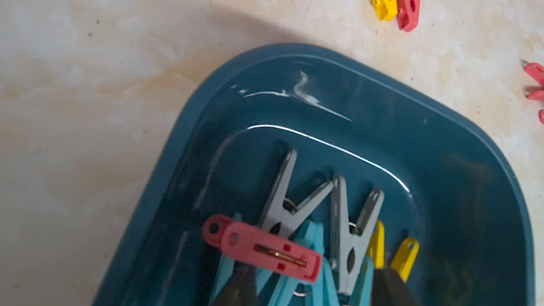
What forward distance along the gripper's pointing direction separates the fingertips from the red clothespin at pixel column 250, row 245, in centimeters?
2.6 centimeters
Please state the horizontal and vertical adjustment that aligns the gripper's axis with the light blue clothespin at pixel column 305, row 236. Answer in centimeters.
0.3 centimeters to the left / 3.5 centimeters down
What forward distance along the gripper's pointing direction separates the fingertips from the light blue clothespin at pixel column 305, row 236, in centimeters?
5.1 centimeters
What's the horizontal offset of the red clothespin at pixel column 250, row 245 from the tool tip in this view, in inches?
1.0 inches to the left
